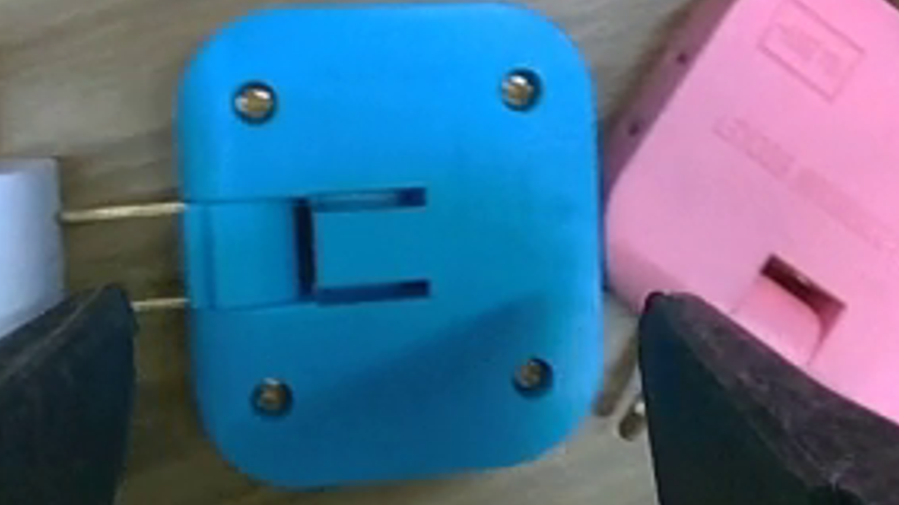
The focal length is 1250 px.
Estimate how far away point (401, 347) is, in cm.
16.7
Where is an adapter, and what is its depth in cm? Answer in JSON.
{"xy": [824, 179], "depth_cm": 17.7}
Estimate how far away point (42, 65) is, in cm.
17.2
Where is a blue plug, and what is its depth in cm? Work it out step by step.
Location: (385, 163)
Endpoints: (381, 7), (405, 476)
Span in the image = sqrt((405 - 381)^2 + (476 - 7)^2) = 470 px
Actual span: about 6.3 cm
Depth = focal length * actual span / span in the image = 1250 * 6.3 / 470 = 16.8 cm
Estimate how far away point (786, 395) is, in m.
0.106
